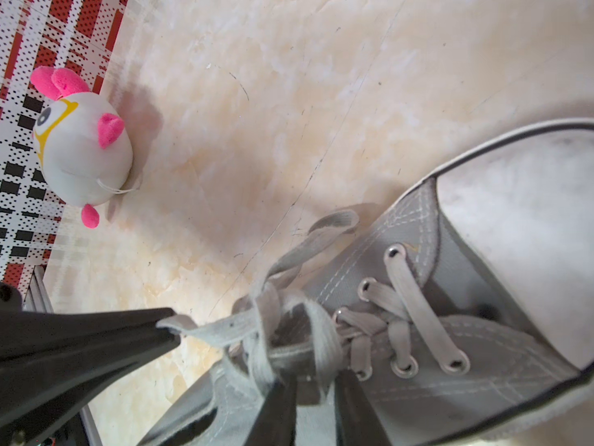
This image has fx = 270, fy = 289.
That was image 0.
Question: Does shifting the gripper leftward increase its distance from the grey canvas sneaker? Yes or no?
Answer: yes

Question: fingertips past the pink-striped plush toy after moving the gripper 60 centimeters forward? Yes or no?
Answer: yes

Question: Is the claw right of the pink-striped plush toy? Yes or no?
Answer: yes

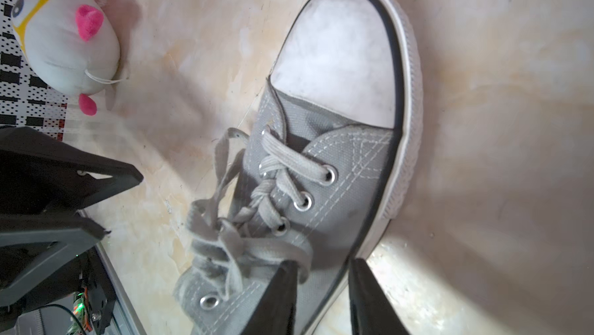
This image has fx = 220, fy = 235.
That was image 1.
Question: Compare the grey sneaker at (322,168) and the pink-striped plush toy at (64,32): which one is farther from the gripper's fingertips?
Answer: the pink-striped plush toy

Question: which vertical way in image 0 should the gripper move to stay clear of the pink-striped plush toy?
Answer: down

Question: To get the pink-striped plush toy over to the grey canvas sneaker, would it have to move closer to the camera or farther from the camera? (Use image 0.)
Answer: closer

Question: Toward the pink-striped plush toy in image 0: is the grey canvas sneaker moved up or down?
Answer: up

